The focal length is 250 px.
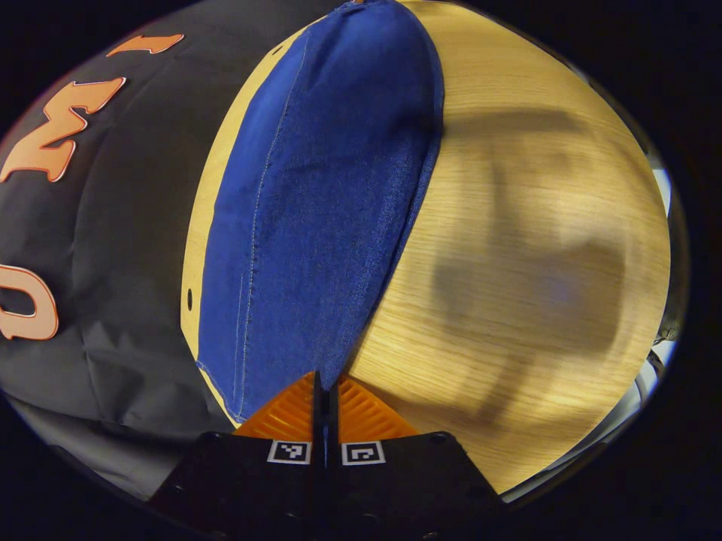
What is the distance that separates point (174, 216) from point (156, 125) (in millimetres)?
256

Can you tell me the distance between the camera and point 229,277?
0.761 ft

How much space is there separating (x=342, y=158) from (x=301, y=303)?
11.0 centimetres

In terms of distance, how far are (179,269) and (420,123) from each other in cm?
58.2

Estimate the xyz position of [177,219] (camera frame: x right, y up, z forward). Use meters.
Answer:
(-0.402, 0.136, 0.412)

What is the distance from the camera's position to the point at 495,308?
88mm

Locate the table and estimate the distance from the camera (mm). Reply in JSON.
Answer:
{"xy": [521, 249], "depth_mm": 82}

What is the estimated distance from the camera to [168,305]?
44.0cm

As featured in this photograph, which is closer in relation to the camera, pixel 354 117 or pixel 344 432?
pixel 344 432

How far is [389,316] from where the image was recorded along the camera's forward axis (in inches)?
4.71

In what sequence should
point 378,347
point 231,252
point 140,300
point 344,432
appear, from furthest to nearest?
point 140,300
point 231,252
point 378,347
point 344,432

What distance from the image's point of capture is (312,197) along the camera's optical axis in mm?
150

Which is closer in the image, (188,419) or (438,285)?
(438,285)

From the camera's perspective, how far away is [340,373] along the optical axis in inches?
5.06

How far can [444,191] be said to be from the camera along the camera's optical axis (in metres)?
0.104

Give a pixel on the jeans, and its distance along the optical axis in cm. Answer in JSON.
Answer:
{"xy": [317, 218], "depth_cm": 14.7}

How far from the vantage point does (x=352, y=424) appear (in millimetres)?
83

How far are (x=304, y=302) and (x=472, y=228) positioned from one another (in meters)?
0.112

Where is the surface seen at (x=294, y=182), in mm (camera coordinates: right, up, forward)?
(-46, 73, 160)
